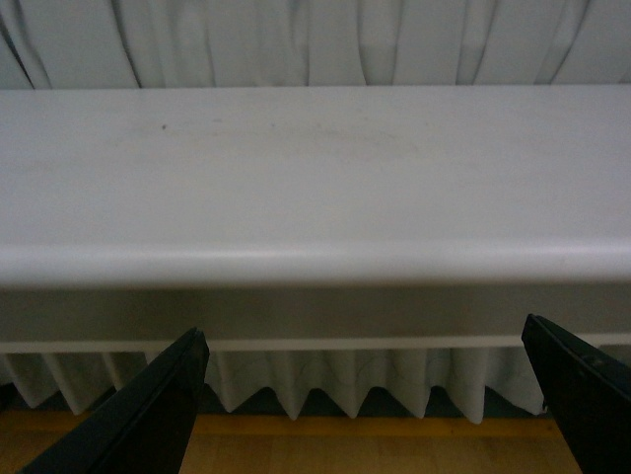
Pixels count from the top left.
* **excess range of the point at (x=32, y=23) relative to the point at (x=274, y=137) (cm):** 9.0
* **excess range of the point at (x=259, y=28) relative to the point at (x=541, y=182) (cm):** 18.5
* **excess range of the point at (x=29, y=380) relative to the point at (x=35, y=85) (cm):** 30.6
